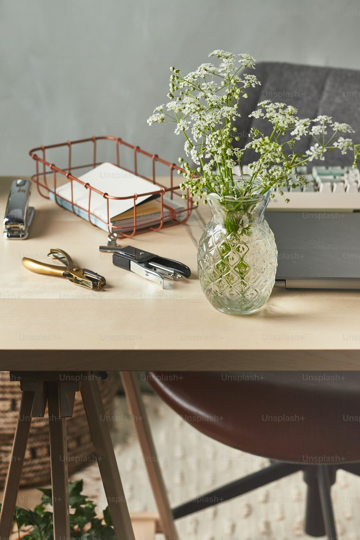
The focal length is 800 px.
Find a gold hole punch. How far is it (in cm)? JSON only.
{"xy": [66, 272], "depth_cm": 117.9}
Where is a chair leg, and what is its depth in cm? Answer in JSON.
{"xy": [236, 489], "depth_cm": 158.2}
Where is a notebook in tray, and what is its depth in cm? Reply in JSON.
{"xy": [117, 208], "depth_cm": 134.9}
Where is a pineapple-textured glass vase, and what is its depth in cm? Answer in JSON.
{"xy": [237, 255], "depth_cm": 109.6}
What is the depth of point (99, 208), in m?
1.348
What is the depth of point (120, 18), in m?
2.162
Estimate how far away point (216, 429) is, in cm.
130.1
